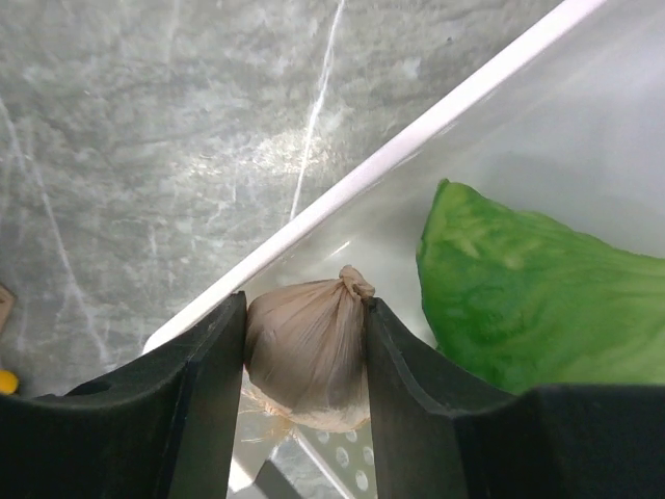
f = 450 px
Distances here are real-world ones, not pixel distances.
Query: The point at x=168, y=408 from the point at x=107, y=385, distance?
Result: The distance is about 1.5 cm.
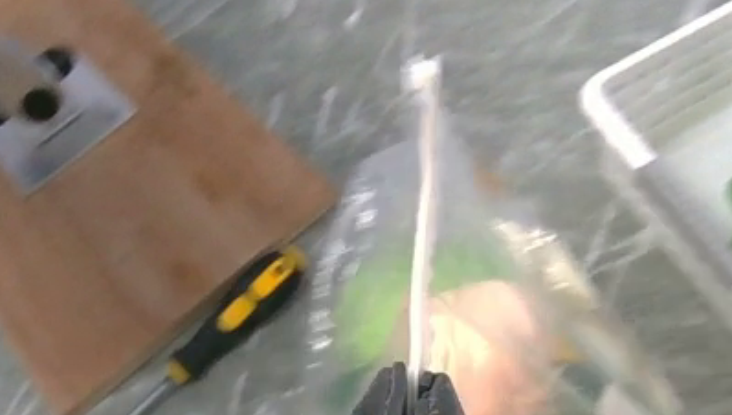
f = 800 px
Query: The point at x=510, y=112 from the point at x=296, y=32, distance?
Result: The distance is about 19.5 cm.
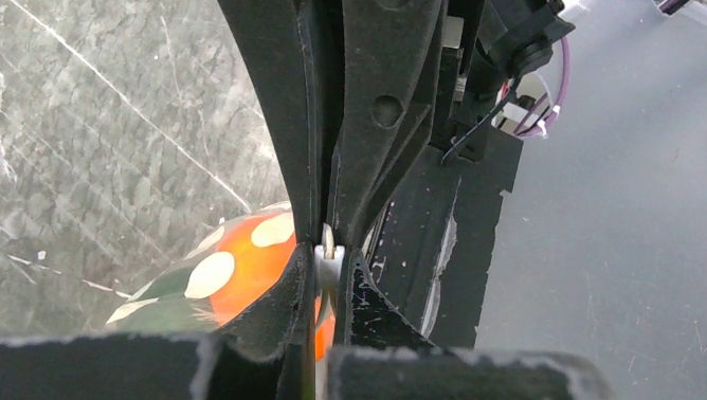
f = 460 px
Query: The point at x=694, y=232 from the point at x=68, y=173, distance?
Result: The distance is about 66.9 cm.
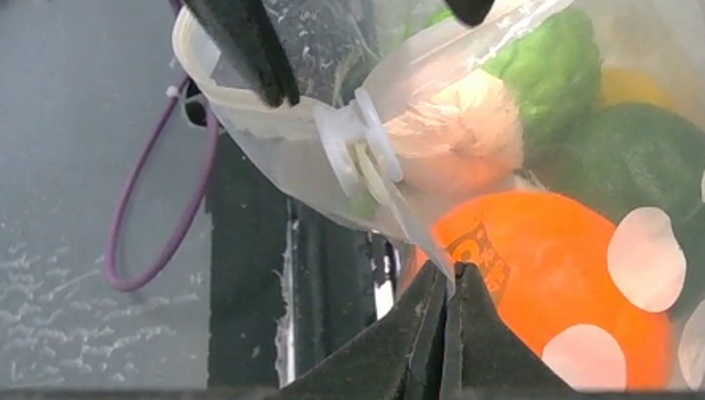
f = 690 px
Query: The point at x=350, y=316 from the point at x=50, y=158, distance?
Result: The distance is about 31.5 cm.
